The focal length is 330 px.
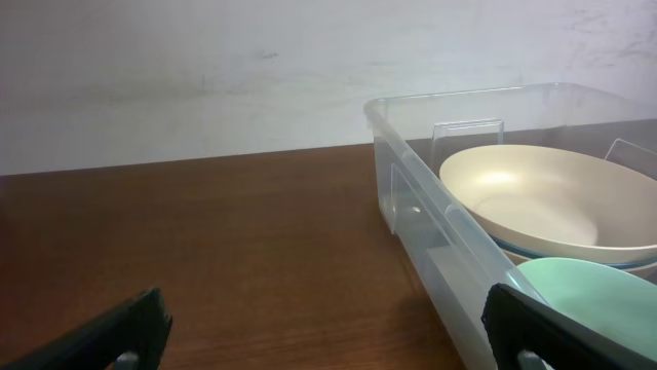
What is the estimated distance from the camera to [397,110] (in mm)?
405

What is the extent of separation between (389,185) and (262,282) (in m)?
0.174

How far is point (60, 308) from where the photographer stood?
326mm

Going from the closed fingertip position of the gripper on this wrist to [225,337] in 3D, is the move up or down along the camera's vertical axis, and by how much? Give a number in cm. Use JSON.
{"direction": "down", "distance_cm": 9.8}

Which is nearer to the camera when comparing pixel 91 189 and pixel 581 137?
pixel 581 137

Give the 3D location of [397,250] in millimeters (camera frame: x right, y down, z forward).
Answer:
(78, 72, 376)

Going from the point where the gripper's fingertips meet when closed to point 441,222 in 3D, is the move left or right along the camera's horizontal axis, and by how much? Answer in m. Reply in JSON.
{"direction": "right", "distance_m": 0.073}

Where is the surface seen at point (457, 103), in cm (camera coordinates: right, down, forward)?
(15.9, -10.3, 41.3)

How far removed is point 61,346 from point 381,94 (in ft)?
1.951

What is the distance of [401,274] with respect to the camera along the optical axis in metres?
0.343

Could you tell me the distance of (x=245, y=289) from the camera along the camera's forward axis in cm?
33.7

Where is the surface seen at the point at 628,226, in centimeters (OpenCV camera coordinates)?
(28.8, 3.9, 31.7)

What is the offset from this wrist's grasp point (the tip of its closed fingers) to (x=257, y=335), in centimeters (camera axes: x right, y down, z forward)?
(-6.2, 9.7, 19.5)

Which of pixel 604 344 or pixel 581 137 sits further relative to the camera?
pixel 581 137

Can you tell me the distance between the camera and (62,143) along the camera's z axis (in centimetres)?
59.2

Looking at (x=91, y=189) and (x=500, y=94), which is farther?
(x=91, y=189)

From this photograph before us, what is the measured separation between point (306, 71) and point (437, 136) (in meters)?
0.268

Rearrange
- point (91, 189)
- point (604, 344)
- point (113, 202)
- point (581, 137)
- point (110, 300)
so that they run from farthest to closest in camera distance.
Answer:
point (91, 189) > point (113, 202) > point (581, 137) > point (110, 300) > point (604, 344)

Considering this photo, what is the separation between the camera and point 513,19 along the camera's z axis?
1.848 feet

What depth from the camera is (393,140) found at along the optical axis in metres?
0.304

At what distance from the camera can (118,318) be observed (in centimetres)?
7.5

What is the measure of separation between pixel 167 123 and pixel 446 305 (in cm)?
54.0

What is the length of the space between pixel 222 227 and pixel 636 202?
1.493 ft

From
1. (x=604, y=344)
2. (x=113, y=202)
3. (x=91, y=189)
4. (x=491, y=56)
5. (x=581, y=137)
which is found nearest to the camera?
(x=604, y=344)

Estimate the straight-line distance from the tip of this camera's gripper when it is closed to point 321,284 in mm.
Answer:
251

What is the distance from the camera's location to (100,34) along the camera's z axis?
1.713 feet

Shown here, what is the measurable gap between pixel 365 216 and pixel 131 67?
17.97 inches
